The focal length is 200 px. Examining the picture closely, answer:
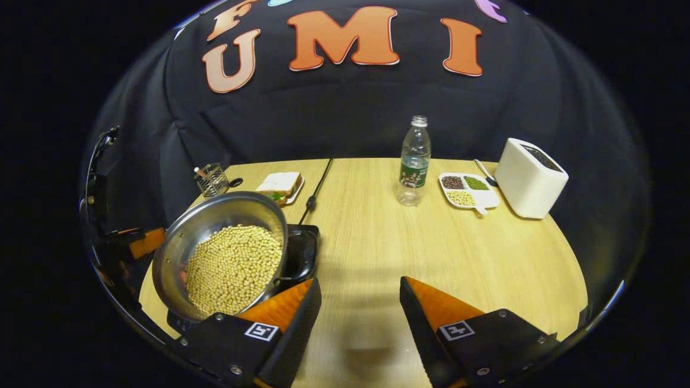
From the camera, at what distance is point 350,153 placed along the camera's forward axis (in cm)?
70.6

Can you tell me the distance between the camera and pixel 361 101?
0.57 metres

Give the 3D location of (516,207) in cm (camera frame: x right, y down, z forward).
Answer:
(43.6, 3.7, 34.5)

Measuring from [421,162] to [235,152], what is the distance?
0.79 meters

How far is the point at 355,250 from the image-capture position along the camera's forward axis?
351 mm

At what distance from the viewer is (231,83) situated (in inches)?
21.65

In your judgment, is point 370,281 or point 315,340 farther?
point 370,281

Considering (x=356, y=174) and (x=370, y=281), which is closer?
(x=370, y=281)

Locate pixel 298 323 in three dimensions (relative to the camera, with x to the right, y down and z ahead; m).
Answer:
(-0.028, 0.081, 0.082)

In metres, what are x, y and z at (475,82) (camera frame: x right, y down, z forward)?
(0.442, -0.450, 0.443)

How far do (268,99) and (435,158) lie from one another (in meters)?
0.69

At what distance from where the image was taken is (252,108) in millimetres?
625

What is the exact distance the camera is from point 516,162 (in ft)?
1.16

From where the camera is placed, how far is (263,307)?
0.09 meters

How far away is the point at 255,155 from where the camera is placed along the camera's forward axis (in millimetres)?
770

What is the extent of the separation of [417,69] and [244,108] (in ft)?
2.15

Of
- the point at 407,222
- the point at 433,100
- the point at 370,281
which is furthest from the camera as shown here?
the point at 433,100

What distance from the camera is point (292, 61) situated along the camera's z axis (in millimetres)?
489

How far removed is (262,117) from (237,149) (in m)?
0.22

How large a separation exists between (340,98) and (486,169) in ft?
1.91

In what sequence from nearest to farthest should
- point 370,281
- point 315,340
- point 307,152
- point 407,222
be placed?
point 315,340, point 370,281, point 407,222, point 307,152

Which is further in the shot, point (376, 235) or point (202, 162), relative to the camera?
point (202, 162)

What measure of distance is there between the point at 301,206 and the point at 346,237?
15.4 cm
